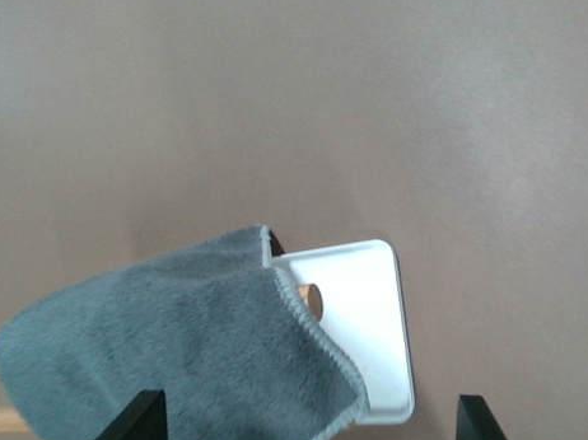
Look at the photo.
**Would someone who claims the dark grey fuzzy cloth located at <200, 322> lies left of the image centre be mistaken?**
no

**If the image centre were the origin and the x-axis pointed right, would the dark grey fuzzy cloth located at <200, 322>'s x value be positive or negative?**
negative

